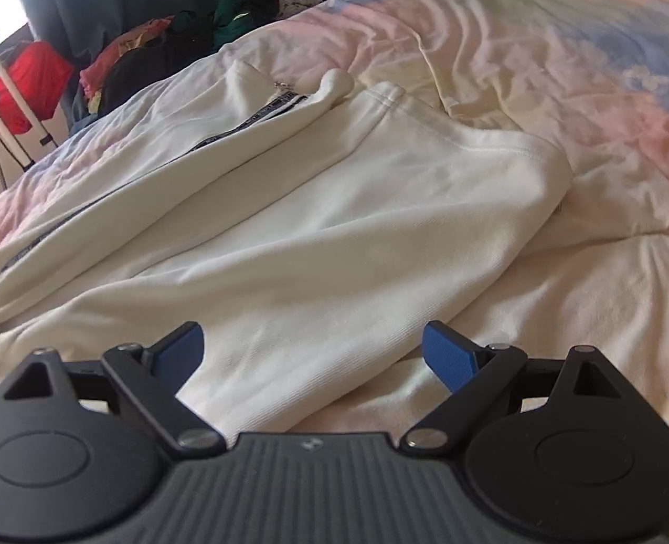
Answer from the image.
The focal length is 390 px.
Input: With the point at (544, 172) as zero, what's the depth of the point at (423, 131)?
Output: 81 mm
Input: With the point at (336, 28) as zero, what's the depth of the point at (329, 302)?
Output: -287 mm
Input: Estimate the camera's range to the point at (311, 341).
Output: 231 mm
